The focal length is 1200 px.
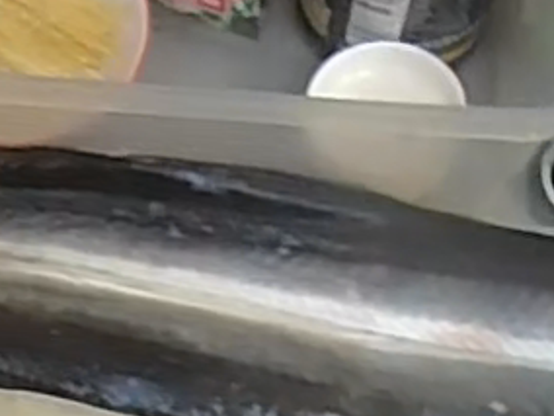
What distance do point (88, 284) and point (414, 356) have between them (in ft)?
0.48

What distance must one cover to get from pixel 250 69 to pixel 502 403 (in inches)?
8.48

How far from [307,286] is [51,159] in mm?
130

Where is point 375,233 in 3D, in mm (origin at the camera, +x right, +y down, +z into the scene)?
(44, 11, 557)

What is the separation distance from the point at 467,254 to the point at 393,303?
4.2cm

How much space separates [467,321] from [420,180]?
7.2 centimetres

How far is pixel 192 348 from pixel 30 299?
7.6cm

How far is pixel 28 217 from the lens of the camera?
544 mm

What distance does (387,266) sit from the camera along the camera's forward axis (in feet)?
1.81

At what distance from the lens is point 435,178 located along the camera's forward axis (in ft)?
1.90

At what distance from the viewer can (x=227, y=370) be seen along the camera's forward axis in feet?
1.70

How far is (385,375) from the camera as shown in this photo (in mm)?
526

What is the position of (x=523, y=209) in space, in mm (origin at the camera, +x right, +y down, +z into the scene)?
(120, 0, 604)

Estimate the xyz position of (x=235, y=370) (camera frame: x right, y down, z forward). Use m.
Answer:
(-0.018, 0.068, 0.517)

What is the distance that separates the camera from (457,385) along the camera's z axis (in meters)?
0.53

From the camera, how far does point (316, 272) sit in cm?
54.7

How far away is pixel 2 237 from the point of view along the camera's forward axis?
0.53 meters

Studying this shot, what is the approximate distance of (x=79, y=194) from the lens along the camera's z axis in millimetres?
552
